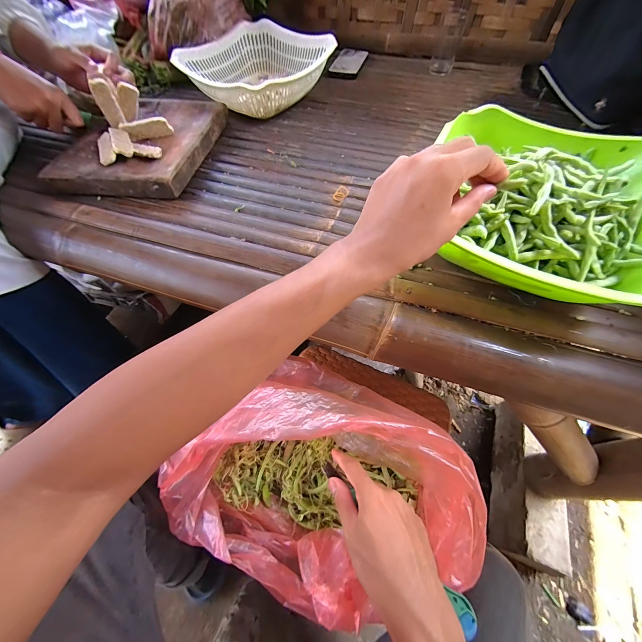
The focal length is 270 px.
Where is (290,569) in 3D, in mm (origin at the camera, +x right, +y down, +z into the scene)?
(-35, 285, 311)

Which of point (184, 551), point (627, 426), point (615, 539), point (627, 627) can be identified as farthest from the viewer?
point (615, 539)

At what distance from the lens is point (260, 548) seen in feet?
1.05

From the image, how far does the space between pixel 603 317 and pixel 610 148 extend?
0.23 m

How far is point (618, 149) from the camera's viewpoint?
1.170ft

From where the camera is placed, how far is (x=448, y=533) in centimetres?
28.2

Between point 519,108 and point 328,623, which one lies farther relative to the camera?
point 519,108

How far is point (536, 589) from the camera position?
66.6 centimetres

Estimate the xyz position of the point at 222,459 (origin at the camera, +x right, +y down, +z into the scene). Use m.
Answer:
(-0.134, 0.190, 0.372)

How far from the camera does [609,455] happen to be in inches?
18.91

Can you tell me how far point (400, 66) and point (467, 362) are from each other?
2.789ft

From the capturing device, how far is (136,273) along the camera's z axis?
0.39 meters

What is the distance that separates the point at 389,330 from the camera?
327mm

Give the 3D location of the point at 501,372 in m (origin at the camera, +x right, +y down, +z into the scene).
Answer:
(0.204, 0.059, 0.308)

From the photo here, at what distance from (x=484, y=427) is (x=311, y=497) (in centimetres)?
76.9

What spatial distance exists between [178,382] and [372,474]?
32.5 cm

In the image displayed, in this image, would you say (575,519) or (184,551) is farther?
(575,519)

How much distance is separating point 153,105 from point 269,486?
2.511 ft

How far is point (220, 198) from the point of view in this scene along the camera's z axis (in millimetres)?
463

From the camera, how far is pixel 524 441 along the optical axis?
71.6 centimetres

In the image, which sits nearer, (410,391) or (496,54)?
(410,391)

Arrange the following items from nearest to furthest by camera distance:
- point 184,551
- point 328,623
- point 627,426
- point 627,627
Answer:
point 328,623 < point 627,426 < point 184,551 < point 627,627

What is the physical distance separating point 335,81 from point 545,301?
73.3cm
